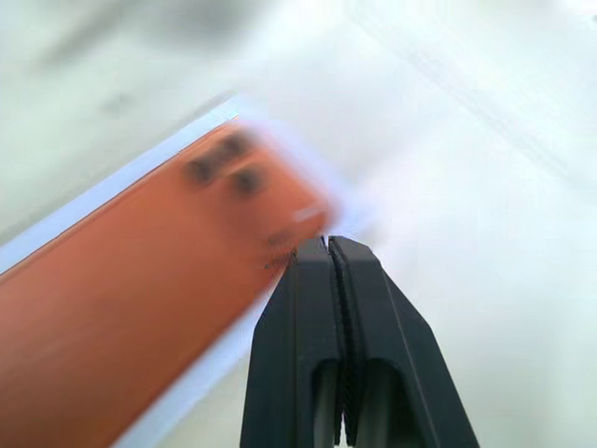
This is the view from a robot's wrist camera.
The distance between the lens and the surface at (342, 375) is 6.2 centimetres.
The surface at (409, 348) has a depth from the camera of 6.2 centimetres.
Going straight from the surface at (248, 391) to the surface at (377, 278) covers 3.2 centimetres.
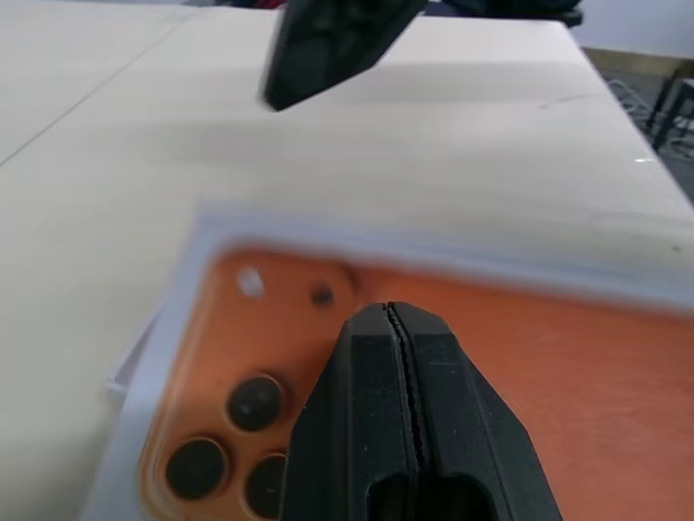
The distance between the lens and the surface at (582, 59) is 47.7 centimetres.
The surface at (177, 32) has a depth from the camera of 52.9 centimetres.
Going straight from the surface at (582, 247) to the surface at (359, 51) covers 17.4 centimetres.
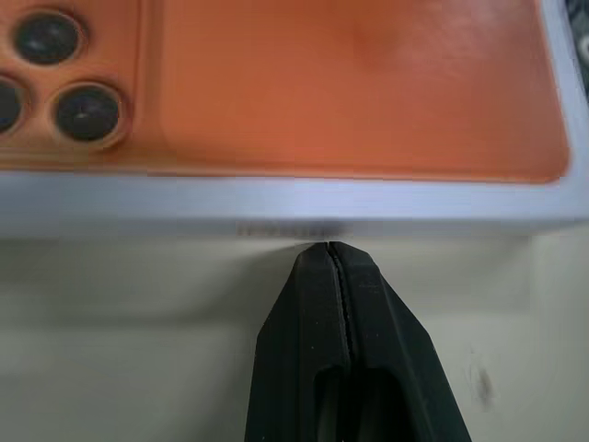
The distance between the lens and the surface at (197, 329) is 9.1 centimetres.
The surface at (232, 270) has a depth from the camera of 9.4 centimetres.
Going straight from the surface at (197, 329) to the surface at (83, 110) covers 5.6 centimetres.
